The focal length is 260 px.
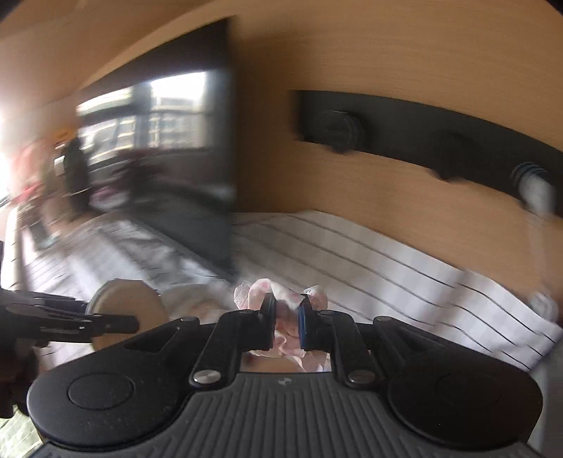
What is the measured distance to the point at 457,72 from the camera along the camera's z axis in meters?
0.216

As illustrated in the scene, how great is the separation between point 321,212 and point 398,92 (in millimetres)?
236

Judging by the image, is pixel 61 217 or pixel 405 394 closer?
pixel 405 394

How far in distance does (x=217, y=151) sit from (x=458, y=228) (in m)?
0.364

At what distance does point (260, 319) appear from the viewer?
0.095 m

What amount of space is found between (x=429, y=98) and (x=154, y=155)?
47.4 centimetres

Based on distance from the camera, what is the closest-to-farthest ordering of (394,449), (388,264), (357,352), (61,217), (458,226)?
1. (394,449)
2. (357,352)
3. (458,226)
4. (388,264)
5. (61,217)

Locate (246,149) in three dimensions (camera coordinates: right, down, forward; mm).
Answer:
(-77, -171, 478)

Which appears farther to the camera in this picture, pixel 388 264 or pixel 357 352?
pixel 388 264

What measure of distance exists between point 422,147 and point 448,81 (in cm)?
9.7

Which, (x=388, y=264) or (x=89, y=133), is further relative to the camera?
(x=89, y=133)

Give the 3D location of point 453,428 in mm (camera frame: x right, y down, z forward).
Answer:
(33, 38, 34)

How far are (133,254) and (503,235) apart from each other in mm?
775

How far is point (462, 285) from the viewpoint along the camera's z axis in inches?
13.63

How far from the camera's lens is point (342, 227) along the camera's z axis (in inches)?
17.02

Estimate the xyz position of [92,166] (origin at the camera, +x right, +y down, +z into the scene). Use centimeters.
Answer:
(-63.9, -24.0, 66.8)

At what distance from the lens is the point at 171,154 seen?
416mm

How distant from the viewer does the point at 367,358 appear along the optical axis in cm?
6.4

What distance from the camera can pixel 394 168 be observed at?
33.9 centimetres

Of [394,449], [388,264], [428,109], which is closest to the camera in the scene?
[394,449]

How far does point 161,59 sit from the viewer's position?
0.350 m

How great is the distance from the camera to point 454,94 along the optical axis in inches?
9.19

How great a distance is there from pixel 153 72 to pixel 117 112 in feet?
0.630
